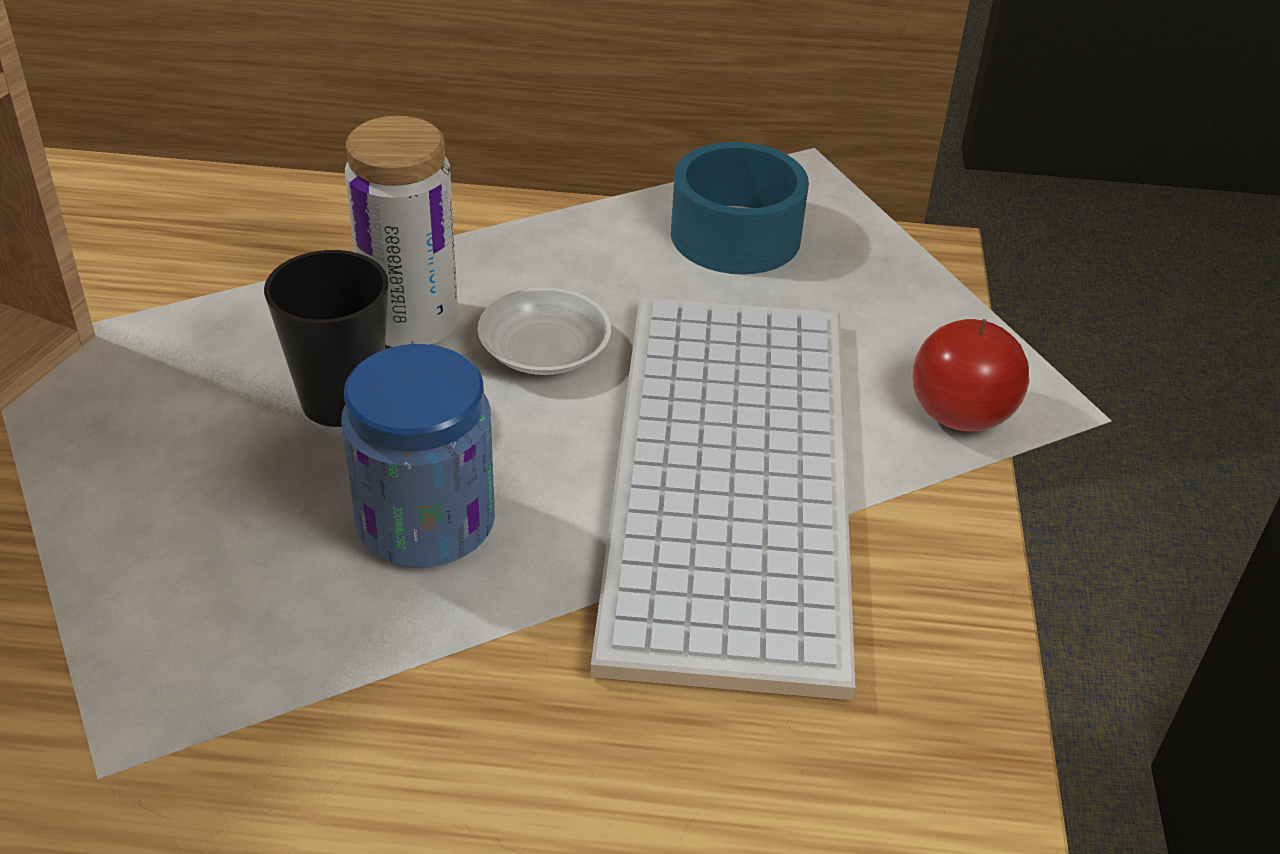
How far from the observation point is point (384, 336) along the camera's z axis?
82.3 centimetres

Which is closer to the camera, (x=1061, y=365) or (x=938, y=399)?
(x=938, y=399)

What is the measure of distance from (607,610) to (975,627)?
193mm

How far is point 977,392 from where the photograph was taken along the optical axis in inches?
32.25

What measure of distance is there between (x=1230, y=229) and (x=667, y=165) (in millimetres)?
1178

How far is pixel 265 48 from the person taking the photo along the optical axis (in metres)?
1.33

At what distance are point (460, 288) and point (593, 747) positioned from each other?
373mm

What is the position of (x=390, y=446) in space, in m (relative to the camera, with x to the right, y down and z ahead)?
(-0.122, 0.010, 0.702)

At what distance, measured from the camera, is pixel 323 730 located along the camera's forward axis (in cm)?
68.4

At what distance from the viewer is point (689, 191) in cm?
95.7

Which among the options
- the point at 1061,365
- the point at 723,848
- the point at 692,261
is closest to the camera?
the point at 723,848

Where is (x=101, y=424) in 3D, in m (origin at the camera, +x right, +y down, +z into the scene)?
(-0.315, -0.001, 0.835)

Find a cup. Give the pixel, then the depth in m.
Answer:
(327, 341), 0.788 m

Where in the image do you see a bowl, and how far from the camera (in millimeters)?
(544, 330), 911 millimeters

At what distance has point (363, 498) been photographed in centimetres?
73.6

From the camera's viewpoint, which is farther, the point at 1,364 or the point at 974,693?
the point at 1,364

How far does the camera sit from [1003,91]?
2.17m

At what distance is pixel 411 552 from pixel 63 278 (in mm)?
292

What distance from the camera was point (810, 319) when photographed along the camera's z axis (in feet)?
2.98
